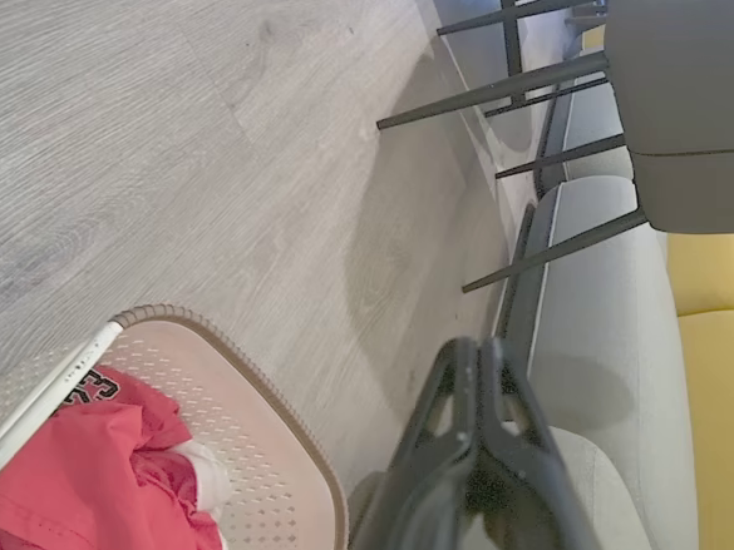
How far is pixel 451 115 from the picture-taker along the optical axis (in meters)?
1.383

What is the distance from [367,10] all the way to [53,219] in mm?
766

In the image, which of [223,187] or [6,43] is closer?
[6,43]

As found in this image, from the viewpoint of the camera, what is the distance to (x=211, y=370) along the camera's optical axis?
51.8 centimetres

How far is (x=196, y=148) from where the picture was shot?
28.61 inches

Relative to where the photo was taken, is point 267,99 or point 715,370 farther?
point 715,370

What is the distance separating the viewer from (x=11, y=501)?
0.442 meters

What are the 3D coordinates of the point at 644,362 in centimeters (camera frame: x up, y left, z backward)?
(-17.2, -53.8, -112.0)

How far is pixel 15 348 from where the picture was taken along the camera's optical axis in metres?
0.527

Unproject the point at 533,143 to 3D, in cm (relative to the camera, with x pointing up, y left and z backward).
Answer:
(44.0, -54.4, -195.1)

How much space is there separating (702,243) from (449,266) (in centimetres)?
139.6

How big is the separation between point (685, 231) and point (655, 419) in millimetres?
354

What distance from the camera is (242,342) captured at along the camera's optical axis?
72.5 cm

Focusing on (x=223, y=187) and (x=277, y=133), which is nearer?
(x=223, y=187)

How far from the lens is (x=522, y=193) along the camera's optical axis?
173.9cm

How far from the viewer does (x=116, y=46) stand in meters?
0.666

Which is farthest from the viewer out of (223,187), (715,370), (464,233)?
(715,370)

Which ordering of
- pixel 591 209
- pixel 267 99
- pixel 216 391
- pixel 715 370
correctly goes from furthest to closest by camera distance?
pixel 715 370, pixel 591 209, pixel 267 99, pixel 216 391

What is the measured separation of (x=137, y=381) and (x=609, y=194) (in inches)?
55.41

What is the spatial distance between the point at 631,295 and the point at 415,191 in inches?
20.89

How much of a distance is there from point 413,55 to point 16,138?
87.0 centimetres

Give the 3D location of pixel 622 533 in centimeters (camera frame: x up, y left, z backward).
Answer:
(-29.6, -28.8, -65.2)

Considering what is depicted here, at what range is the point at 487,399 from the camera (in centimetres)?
9.7
